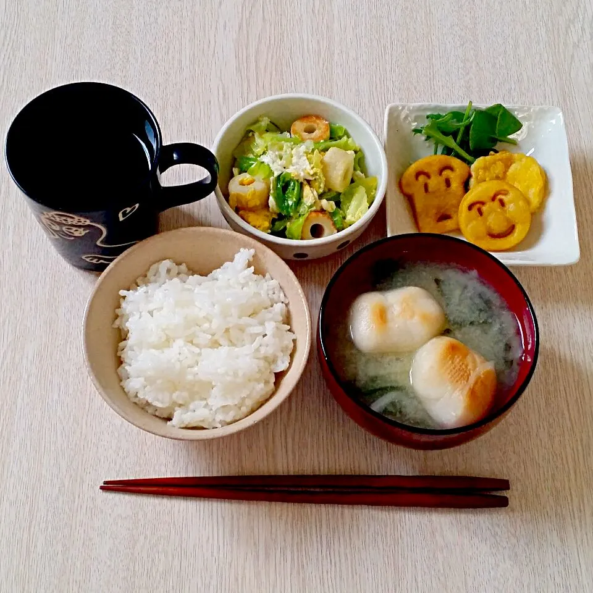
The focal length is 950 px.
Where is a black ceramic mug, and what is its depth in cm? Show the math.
Location: (98, 169)
Edge pixels: (15, 121), (167, 208)
Apparent size = sqrt((167 - 15)**2 + (208 - 121)**2) = 175 px
Actual size ~ 9.1 cm
Depth = focal length * actual size / apparent size = 950 * 9.1 / 175 = 49.4 cm
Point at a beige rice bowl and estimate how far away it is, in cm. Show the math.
Location: (203, 341)
Edge pixels: (119, 375), (286, 308)
Apparent size = sqrt((286 - 119)**2 + (375 - 308)**2) = 180 px
Actual size ~ 9.3 cm
Depth = focal length * actual size / apparent size = 950 * 9.3 / 180 = 49.1 cm
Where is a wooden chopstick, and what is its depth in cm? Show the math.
Location: (325, 496)
Edge pixels: (100, 487), (508, 503)
Apparent size = sqrt((508 - 100)**2 + (503 - 487)**2) = 408 px
Actual size ~ 21.1 cm
Depth = focal length * actual size / apparent size = 950 * 21.1 / 408 = 49.1 cm
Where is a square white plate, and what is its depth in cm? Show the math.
Location: (531, 142)
Edge pixels: (385, 133), (576, 214)
Apparent size = sqrt((576 - 385)**2 + (214 - 133)**2) = 207 px
Actual size ~ 12.2 cm
Depth = focal length * actual size / apparent size = 950 * 12.2 / 207 = 56.0 cm
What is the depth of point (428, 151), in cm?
57.6
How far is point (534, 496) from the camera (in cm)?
50.3
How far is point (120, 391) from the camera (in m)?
0.482
